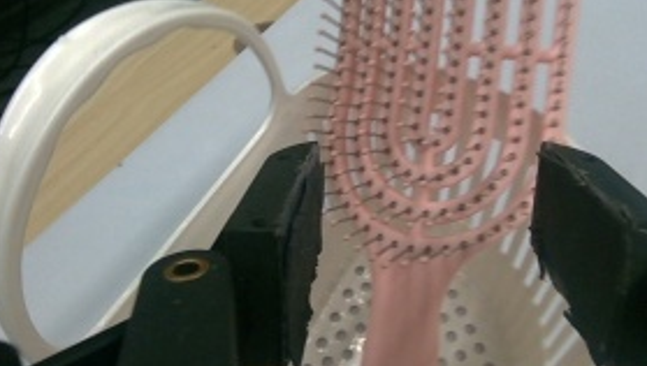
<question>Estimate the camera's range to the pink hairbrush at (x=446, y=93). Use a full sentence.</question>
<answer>Seen from the camera, the pink hairbrush at (x=446, y=93) lies at a depth of 13.2 centimeters.</answer>
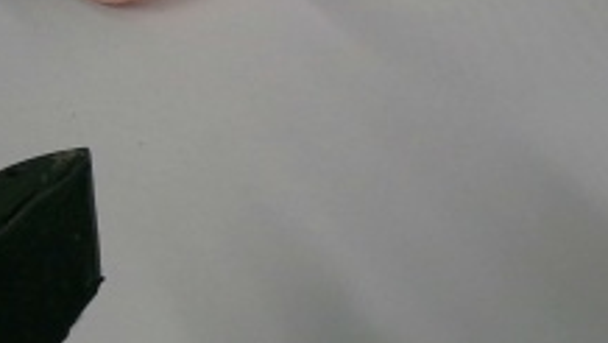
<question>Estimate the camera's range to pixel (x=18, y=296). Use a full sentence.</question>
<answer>Seen from the camera, pixel (x=18, y=296) lies at a depth of 7.1 centimeters.</answer>
